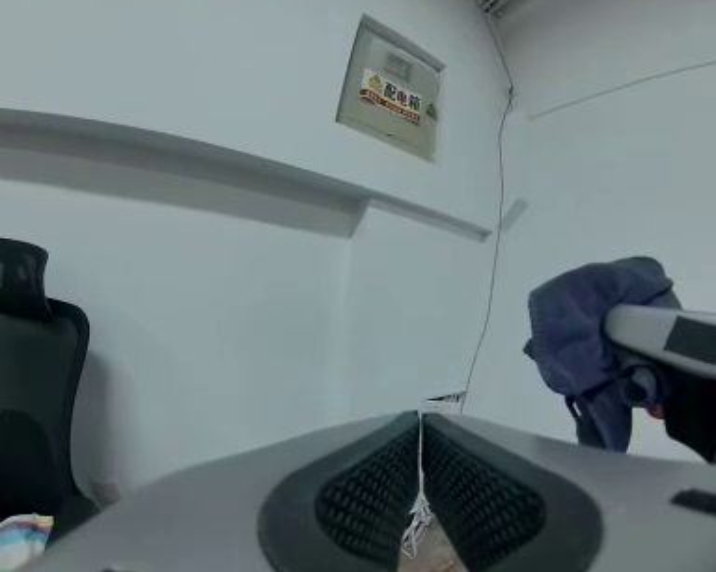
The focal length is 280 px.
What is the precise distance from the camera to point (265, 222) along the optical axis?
943 millimetres

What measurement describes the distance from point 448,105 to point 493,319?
105.1 cm

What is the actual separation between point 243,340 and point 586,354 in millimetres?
960

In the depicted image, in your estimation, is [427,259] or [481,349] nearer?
[427,259]

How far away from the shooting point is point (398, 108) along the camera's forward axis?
3.325 ft

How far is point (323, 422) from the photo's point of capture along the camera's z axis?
1.06 m

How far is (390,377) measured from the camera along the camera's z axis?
108.2 cm

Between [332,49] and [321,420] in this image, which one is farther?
[321,420]

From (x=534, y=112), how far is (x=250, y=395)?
181.9 centimetres

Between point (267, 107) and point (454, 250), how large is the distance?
916 millimetres

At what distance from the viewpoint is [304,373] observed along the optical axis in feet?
3.36

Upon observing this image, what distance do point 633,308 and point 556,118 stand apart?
1.49m

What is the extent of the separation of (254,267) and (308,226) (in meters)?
0.24

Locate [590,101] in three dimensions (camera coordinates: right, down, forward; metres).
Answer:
(1.046, -0.881, 0.881)

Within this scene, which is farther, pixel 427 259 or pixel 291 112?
pixel 427 259

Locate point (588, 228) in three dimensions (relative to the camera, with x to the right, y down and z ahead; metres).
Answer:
(0.956, -0.243, 0.921)

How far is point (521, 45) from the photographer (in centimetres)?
117.6

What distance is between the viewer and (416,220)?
1092 millimetres

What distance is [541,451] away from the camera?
66mm

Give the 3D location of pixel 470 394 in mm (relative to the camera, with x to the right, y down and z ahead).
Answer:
(567, 573, 1333)

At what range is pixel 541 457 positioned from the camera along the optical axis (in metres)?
0.06
